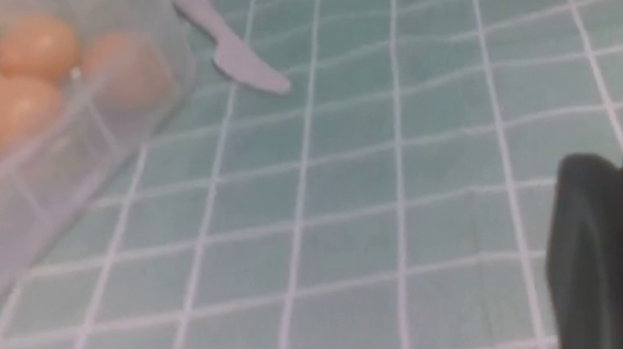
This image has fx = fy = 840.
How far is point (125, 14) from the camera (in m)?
0.513
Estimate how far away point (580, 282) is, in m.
0.104
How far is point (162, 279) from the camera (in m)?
0.377
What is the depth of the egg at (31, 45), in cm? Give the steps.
True size ≈ 5.1 cm
Endpoints: (0, 41), (79, 52)
Size in the image = sqrt((79 - 0)^2 + (52 - 41)^2) = 80 px
Distance from the camera = focal length * true size / size in the image = 840 * 5.1 / 80 = 53.5 cm
